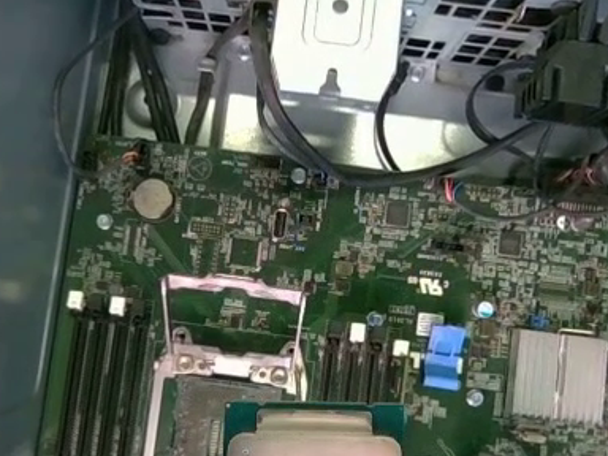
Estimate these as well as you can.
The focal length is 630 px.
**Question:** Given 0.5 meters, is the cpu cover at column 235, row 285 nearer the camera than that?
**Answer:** yes

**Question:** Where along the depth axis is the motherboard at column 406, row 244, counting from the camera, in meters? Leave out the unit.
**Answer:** 0.318

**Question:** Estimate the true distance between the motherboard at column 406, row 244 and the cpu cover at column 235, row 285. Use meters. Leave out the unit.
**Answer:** 0.088

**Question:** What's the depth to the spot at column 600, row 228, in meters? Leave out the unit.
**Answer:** 0.323

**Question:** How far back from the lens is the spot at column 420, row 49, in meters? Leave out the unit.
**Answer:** 0.323

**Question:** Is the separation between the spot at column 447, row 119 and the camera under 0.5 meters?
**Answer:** yes

